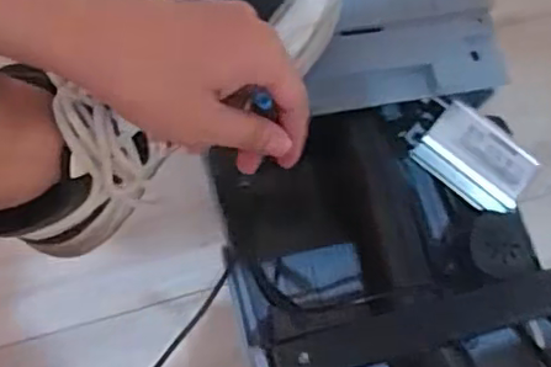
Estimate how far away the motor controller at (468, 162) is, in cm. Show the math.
Edges: (416, 111), (521, 193)
Real size: about 10.0 cm
Size in the image = sqrt((521 - 416)^2 + (193 - 111)^2) = 133 px
Focal length: about 720 px
Depth = focal length * real size / size in the image = 720 * 10.0 / 133 = 54.1 cm
